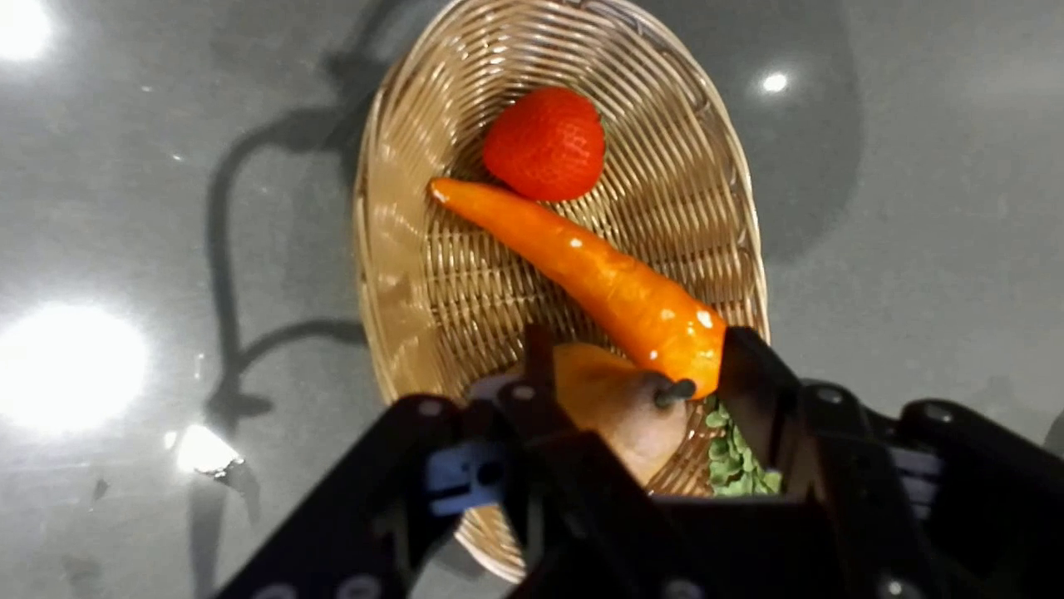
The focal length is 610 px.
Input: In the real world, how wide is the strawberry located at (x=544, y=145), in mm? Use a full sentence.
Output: The estimated width of the strawberry located at (x=544, y=145) is 46 millimeters.
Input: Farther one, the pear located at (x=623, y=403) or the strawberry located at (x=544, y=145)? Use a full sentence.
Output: Depth comparison of the pear located at (x=623, y=403) and the strawberry located at (x=544, y=145): the farther is the strawberry.
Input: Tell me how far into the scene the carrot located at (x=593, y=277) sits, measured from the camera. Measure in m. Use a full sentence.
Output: The distance from the camera to the carrot located at (x=593, y=277) is 0.240 meters.
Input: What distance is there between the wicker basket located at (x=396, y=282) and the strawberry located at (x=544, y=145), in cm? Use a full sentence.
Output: The vector from the wicker basket located at (x=396, y=282) to the strawberry located at (x=544, y=145) has a length of 7.4 centimeters.
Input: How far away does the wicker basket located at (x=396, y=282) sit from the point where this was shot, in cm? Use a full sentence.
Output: From the lens, the wicker basket located at (x=396, y=282) is about 21.7 centimeters away.
